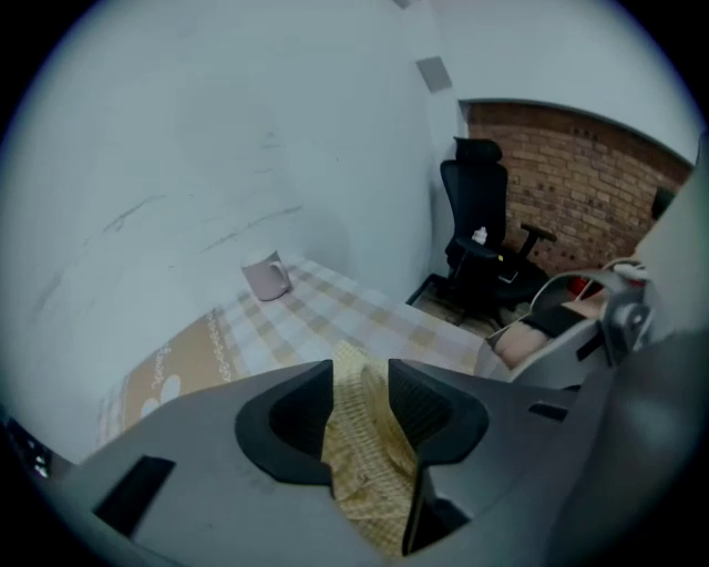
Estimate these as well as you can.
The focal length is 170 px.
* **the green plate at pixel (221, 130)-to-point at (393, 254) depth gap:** Not in frame
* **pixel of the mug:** (266, 276)
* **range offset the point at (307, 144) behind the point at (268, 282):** 6 cm
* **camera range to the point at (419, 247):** 107 cm
